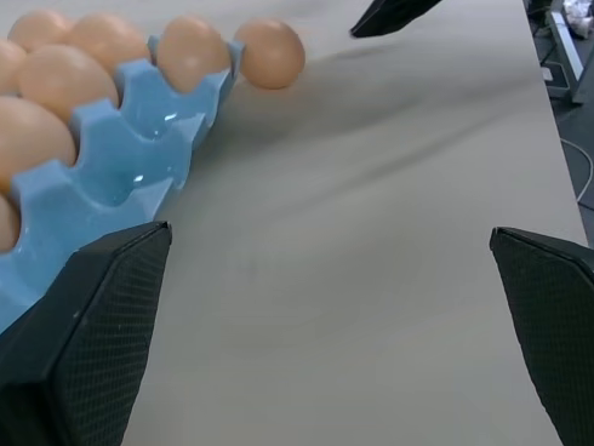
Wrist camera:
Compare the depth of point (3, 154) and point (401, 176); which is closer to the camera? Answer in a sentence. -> Measured from the camera, the closer of point (3, 154) and point (401, 176) is point (3, 154).
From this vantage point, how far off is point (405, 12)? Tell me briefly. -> The camera depth at point (405, 12) is 10.9 in.
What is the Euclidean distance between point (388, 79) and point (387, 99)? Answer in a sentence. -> A straight line from point (388, 79) to point (387, 99) would be 1.0 in long.
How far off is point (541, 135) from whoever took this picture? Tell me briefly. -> The distance from the camera to point (541, 135) is 10.5 in.
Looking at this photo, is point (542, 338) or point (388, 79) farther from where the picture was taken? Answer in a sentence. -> Of the two, point (542, 338) and point (388, 79), the farther is point (388, 79).
